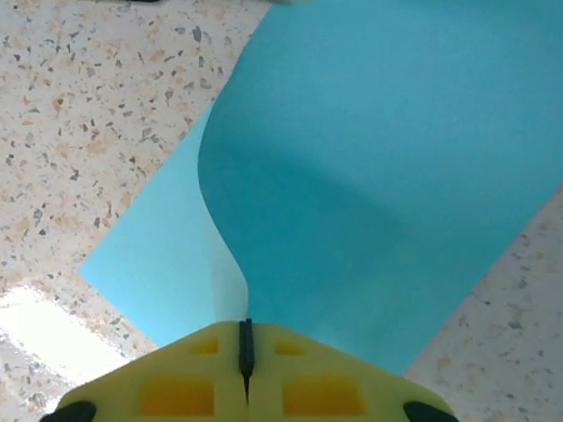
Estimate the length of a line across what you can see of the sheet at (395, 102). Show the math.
Actual size ≈ 9.9 cm
Endpoints: (272, 9), (537, 209)
Size in pixels = √((537 - 272)² + (209 - 9)²) = 332 px
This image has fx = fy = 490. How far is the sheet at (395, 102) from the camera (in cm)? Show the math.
Depth = focal length · actual size / size in pixels = 490 · 9.9 / 332 = 14.6 cm
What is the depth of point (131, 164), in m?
0.16
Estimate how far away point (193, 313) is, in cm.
15.0
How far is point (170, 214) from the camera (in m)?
0.15
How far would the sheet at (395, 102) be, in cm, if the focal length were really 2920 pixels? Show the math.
Depth = focal length · actual size / size in pixels = 2920 · 9.9 / 332 = 87.1 cm
